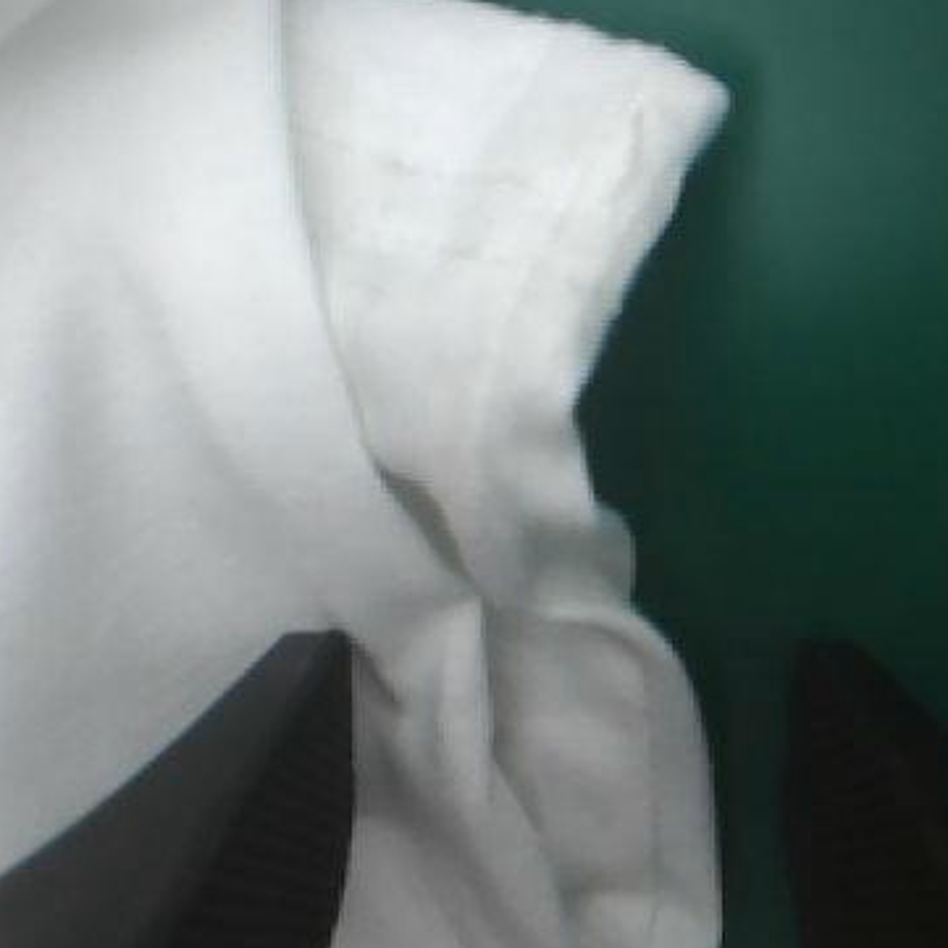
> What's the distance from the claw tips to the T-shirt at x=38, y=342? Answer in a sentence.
The gap between the jaw tips and the T-shirt at x=38, y=342 is about 0.060 m.
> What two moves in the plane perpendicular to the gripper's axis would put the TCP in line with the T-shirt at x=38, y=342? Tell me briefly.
Go 0.047 m to the left and 0.036 m up.
